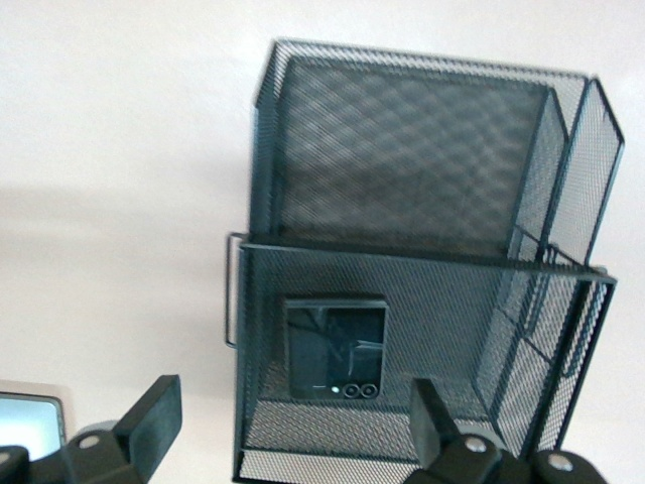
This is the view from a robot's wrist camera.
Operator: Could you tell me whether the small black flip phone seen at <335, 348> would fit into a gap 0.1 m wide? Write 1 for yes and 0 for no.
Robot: 1
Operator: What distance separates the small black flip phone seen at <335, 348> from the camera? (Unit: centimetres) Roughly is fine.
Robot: 28 cm
